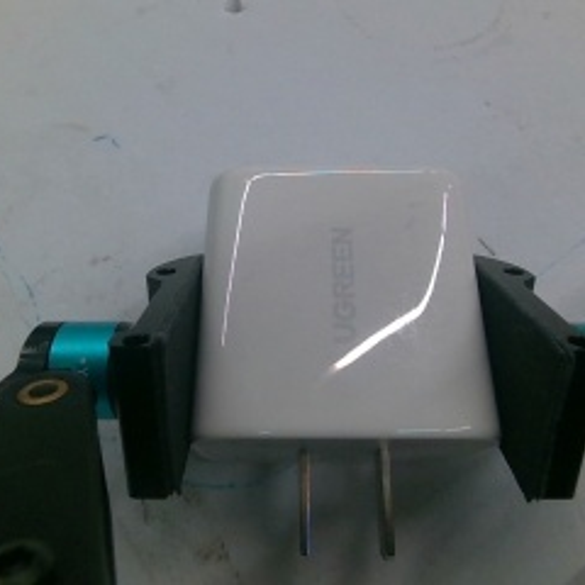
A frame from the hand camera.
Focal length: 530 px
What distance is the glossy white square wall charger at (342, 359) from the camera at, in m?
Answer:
~0.080 meters
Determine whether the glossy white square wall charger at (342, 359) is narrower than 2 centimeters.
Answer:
no
